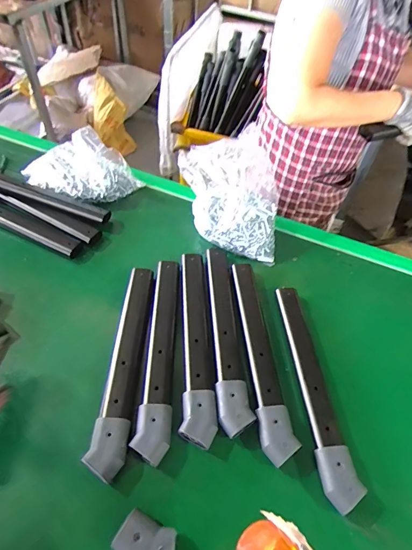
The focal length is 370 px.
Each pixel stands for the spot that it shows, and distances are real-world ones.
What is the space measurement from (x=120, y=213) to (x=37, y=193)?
0.604ft

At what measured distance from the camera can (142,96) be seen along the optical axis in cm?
247.4

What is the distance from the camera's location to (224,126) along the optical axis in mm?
1564

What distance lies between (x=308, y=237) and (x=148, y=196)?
0.398 meters

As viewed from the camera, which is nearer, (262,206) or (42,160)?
(262,206)

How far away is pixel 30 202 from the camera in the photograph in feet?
2.643

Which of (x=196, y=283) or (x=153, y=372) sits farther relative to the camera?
(x=196, y=283)

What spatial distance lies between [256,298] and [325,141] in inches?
17.80

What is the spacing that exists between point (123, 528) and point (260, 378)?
11.16 inches

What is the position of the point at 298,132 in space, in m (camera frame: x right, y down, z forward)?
(0.225, -0.346, 0.895)

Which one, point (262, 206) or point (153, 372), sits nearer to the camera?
point (153, 372)

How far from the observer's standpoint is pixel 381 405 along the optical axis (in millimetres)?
616

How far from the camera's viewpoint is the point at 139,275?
72.4 centimetres

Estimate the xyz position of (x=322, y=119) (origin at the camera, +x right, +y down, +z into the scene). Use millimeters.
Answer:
(235, -312, 740)

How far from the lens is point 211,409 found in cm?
57.1

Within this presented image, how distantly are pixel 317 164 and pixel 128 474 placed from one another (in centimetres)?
80.0

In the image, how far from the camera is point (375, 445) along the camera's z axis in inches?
22.50

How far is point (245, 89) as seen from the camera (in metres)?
1.533

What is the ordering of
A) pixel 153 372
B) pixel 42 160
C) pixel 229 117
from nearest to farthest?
pixel 153 372 < pixel 42 160 < pixel 229 117

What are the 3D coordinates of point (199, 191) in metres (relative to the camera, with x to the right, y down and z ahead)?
(-0.014, -0.184, 0.810)

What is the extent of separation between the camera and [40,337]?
2.259 ft

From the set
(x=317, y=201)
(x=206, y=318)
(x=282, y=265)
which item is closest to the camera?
(x=206, y=318)

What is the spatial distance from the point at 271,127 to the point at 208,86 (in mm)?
838
